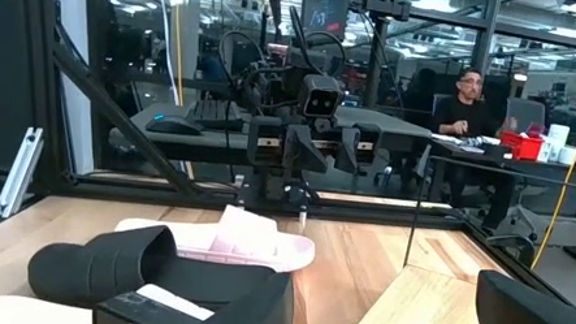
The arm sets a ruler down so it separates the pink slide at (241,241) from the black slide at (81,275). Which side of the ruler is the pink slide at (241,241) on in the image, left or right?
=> right
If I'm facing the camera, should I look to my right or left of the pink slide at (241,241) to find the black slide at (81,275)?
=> right
